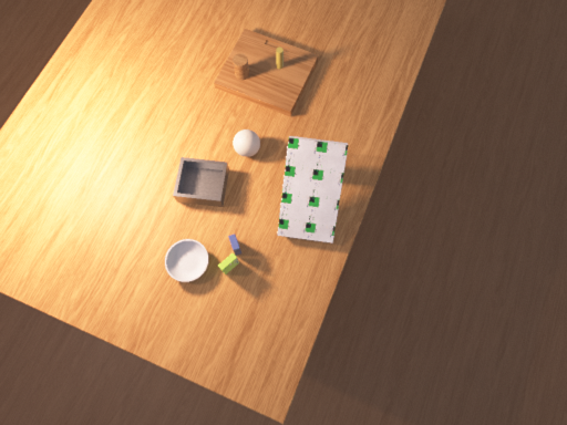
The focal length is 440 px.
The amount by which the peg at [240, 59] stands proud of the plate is 5.9 cm.
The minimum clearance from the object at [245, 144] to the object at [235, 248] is 20.3 cm.
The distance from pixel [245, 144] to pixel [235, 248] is 25.3 cm.
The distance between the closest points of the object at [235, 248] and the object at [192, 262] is 5.7 cm.
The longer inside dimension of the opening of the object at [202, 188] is 9.7 cm.
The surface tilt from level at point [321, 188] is 36 deg.
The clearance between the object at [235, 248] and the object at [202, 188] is 8.9 cm.
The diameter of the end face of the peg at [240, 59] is 3.8 cm.
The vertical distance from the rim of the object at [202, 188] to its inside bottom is 3.6 cm.
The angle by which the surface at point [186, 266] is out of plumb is 89 deg.
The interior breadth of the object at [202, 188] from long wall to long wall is 8.4 cm.
